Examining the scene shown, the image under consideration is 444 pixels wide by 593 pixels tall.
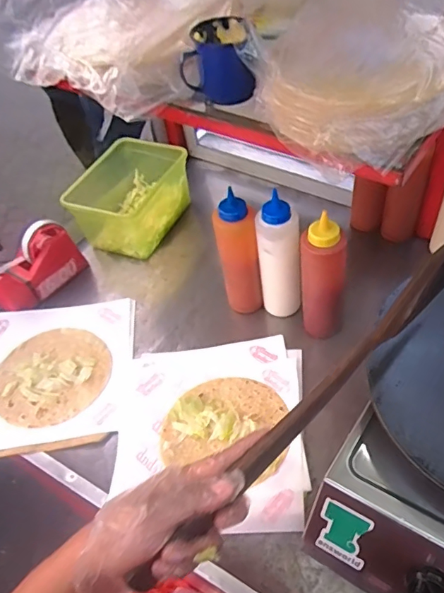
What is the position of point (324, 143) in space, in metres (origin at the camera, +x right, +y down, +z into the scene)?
(0.111, -0.156, 0.522)

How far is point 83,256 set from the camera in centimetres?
92.7

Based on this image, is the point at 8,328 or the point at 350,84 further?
the point at 8,328

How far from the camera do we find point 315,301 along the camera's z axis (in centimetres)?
68.8

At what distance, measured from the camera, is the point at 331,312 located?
69.6 centimetres

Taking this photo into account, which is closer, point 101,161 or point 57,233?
point 57,233

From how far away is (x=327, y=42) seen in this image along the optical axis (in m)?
0.59

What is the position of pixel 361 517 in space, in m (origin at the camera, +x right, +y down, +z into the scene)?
(0.142, 0.226, 0.435)

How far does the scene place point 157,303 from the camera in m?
0.84

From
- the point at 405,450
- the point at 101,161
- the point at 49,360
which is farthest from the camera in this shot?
the point at 101,161

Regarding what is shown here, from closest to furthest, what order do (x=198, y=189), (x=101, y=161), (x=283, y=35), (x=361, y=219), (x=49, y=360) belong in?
(x=283, y=35) → (x=49, y=360) → (x=361, y=219) → (x=101, y=161) → (x=198, y=189)

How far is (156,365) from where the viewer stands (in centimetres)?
73.7

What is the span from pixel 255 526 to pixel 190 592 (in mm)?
520

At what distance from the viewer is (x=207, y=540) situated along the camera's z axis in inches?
13.72

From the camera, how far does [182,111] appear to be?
2.176ft

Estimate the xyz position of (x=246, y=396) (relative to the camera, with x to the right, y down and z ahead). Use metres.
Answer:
(0.037, 0.148, 0.668)

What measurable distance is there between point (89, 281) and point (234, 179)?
0.39 m

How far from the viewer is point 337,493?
448 millimetres

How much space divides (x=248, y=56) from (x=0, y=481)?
1.78 metres

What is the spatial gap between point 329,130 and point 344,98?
0.03 meters

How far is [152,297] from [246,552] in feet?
1.55

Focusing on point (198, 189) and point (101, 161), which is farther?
point (198, 189)

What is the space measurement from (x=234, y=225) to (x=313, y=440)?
318mm
